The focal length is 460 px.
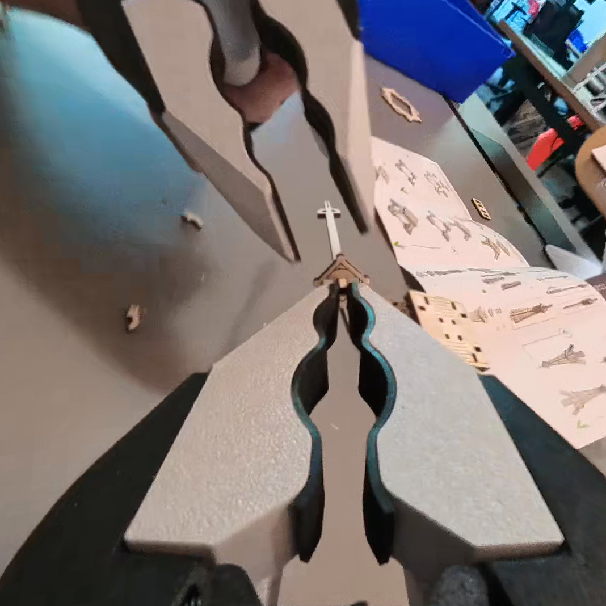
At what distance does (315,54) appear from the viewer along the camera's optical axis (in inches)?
6.33

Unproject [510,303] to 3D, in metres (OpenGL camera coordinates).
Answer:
(0.159, -0.001, -0.331)

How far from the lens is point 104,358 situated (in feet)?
0.61

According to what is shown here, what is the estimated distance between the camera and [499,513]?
0.06 m

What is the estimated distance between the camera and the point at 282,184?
328 millimetres

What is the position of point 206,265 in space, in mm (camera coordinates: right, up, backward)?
(-48, 18, -243)

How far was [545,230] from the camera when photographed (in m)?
0.60

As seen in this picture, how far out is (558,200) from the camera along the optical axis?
3.33 meters

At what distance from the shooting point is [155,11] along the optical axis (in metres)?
0.17

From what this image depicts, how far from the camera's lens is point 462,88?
72.7 centimetres

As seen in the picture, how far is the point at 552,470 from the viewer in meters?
0.07
